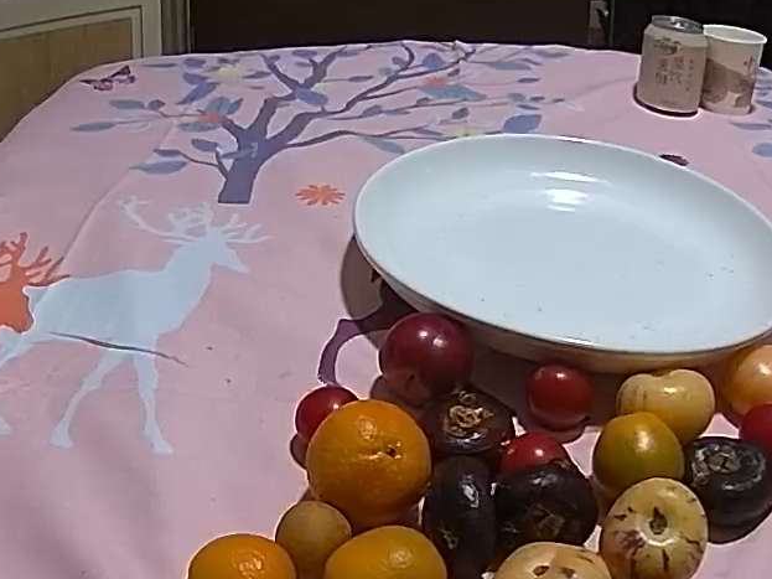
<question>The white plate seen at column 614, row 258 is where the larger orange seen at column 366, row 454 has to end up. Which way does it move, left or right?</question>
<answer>right</answer>
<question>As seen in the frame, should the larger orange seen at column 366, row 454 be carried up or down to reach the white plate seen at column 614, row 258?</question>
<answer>up</answer>
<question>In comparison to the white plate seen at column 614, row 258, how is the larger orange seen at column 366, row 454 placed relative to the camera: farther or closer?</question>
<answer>closer</answer>
